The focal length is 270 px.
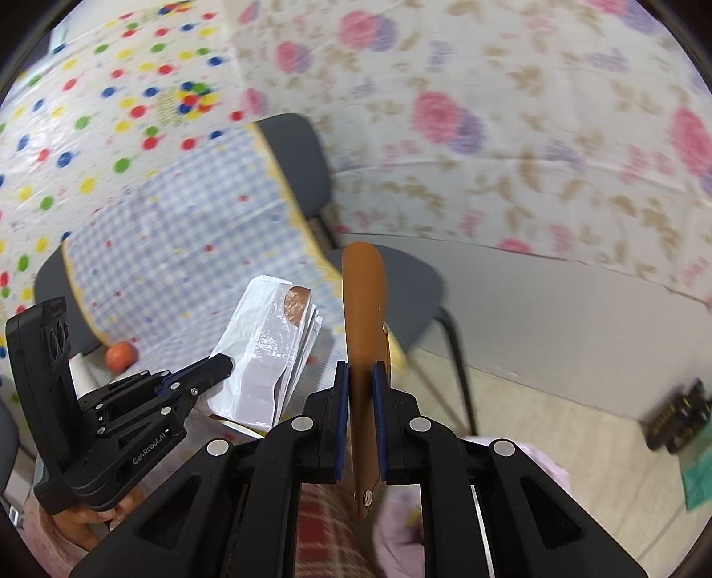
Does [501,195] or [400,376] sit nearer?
[400,376]

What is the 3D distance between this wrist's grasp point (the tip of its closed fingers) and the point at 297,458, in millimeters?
66

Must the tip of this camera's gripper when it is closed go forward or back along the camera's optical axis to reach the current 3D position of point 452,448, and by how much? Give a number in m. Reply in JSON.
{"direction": "back", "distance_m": 0.064}

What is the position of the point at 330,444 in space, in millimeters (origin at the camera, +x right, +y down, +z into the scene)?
(-8, 41, 72)

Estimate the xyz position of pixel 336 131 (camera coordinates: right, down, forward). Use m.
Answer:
(-0.057, -0.437, 0.599)

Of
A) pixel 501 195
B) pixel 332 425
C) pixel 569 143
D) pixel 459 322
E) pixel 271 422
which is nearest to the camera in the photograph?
pixel 332 425

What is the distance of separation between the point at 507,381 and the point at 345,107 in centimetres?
85.6

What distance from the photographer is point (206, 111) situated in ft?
2.02

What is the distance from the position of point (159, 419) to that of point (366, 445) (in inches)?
4.31

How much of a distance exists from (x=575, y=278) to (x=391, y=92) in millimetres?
528

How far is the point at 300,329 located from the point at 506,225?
1.499ft

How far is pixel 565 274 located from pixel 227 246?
704 mm

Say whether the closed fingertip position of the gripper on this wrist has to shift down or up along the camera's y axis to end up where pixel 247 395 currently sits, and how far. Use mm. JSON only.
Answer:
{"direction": "down", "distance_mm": 29}

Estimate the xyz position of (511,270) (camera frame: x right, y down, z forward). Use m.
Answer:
(0.324, -0.068, 0.516)

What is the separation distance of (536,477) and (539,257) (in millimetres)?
526

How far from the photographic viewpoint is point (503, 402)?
65.3 centimetres

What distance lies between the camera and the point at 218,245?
1.738 ft

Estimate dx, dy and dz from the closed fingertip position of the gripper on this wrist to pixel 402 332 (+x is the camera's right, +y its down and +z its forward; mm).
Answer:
(51, -1, 192)

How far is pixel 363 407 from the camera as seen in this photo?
4.44 inches

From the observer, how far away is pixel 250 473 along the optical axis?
62 mm

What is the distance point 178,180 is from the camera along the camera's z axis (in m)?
0.47

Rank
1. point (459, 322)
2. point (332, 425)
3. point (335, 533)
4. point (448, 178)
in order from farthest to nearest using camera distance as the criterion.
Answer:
point (459, 322)
point (448, 178)
point (335, 533)
point (332, 425)

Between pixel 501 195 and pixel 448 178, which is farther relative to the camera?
pixel 448 178

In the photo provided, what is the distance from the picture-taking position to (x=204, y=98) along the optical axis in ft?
1.95

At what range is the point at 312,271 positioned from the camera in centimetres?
53.1

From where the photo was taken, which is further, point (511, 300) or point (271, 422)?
point (511, 300)

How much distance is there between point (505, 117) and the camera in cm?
33.8
